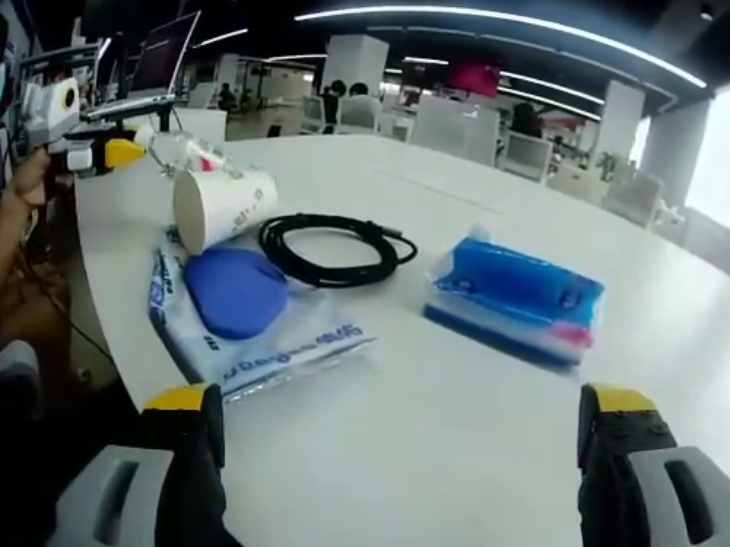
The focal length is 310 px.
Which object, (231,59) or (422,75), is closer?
(422,75)

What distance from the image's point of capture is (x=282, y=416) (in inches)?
5.97

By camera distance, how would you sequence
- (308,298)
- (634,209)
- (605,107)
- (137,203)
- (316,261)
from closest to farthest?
1. (308,298)
2. (316,261)
3. (137,203)
4. (634,209)
5. (605,107)

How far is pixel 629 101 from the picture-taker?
118.85 inches

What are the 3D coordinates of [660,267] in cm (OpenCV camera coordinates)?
(63.4, 0.2, 44.1)

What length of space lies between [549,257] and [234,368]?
0.41m

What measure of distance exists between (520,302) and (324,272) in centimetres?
15.5

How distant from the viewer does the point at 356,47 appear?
3.98 meters

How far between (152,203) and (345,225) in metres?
0.29

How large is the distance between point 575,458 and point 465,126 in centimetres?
174.9

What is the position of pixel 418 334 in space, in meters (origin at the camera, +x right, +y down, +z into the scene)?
(0.039, 0.046, 0.224)

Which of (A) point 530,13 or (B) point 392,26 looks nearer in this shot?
(A) point 530,13

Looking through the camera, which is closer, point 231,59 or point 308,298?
point 308,298

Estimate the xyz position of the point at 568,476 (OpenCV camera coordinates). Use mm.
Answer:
(112, 121, 120)

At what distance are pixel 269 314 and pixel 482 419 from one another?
0.15m

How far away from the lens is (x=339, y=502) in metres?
0.11

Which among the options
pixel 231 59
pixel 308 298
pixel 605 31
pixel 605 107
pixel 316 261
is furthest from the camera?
pixel 231 59

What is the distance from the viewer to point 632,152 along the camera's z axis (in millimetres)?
3342

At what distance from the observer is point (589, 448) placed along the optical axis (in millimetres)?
67

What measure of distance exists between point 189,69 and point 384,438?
19.739ft

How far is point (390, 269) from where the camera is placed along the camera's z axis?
275 mm

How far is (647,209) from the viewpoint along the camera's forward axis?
5.476ft

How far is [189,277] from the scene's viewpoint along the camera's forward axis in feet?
0.72
